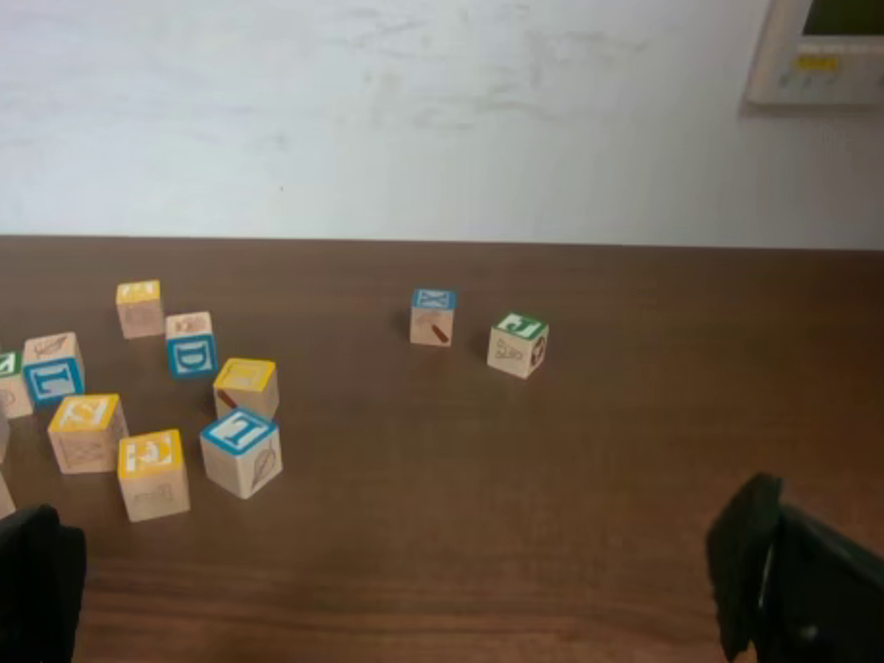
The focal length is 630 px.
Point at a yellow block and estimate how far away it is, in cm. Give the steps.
Location: (151, 451)
Endpoints: (120, 460), (180, 448)
Apparent size = √((180 − 120)² + (460 − 448)²) = 61 px
Actual size ≈ 2.9 cm
Depth = focal length × actual size / apparent size = 630 × 2.9 / 61 = 30.0 cm
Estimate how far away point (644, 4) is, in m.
0.526
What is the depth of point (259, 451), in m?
0.326
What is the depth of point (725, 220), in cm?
62.0
